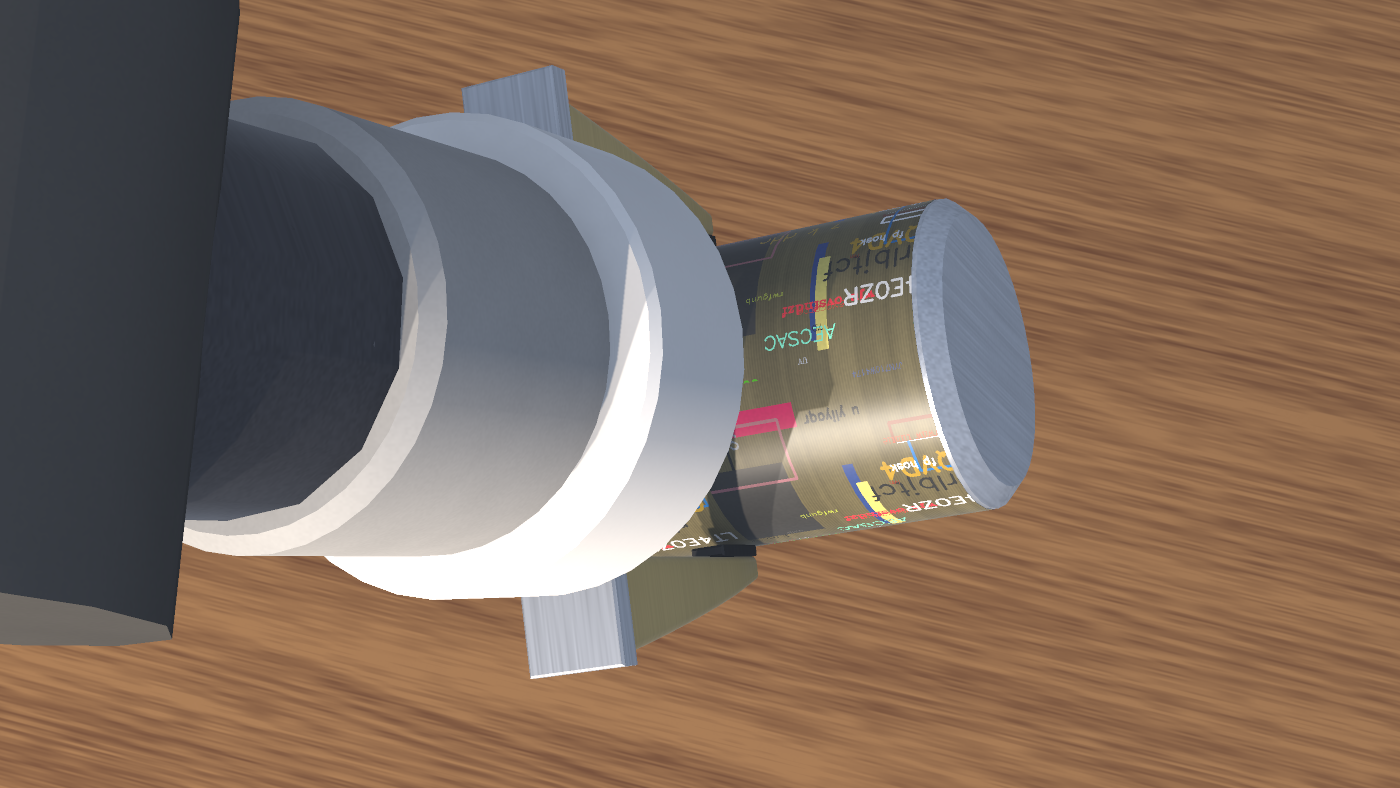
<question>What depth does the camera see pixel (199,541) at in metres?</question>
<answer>About 0.350 m.</answer>
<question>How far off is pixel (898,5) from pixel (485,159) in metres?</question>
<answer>About 0.345 m.</answer>
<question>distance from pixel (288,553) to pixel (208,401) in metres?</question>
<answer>About 0.054 m.</answer>
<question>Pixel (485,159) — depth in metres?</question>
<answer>About 0.386 m.</answer>
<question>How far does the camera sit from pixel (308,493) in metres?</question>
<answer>About 0.340 m.</answer>
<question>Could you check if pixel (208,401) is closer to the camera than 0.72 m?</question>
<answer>Yes.</answer>
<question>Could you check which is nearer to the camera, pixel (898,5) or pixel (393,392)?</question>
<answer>Pixel (393,392).</answer>
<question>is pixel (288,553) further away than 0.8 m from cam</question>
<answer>No.</answer>
